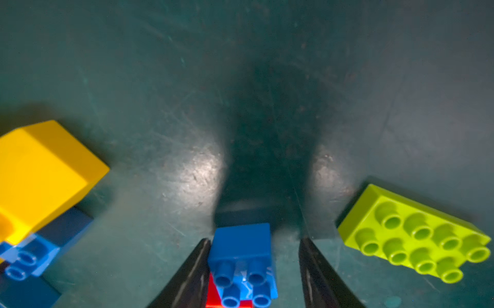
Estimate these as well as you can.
Shift the hand to face the blue brick located at [240, 243]: how much over and up or down?
Answer: 0.5 cm to the left; 1.2 cm up
What's the distance from my viewpoint to the blue brick located at [240, 243]?
Answer: 8.5 cm
